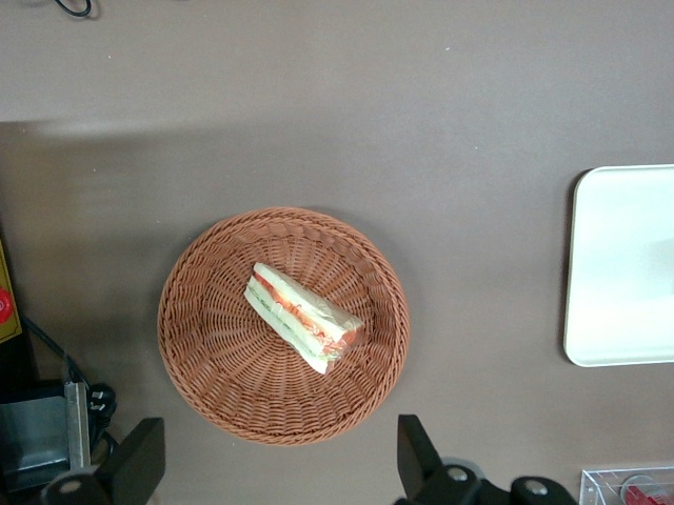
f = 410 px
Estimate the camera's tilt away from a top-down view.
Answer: 10 degrees
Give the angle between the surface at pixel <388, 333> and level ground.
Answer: 63 degrees
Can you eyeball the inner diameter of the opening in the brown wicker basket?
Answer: 27 cm
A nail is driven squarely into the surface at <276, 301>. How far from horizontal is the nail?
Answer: 44 degrees
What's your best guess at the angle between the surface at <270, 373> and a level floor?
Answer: 3 degrees
